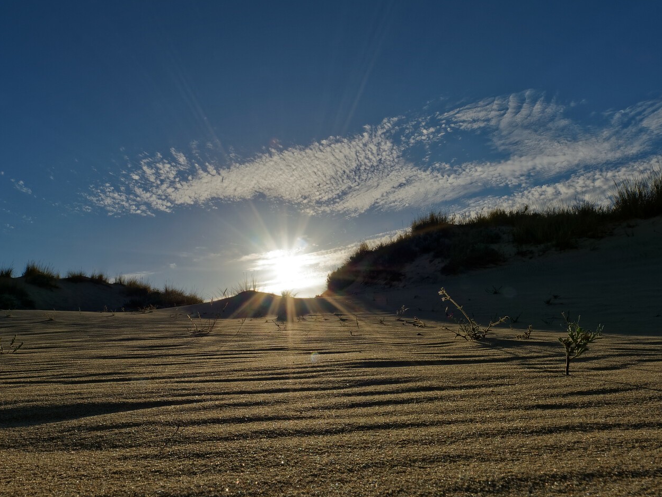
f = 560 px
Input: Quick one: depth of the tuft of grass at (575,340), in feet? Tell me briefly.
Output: Looks like 5.2 ft.
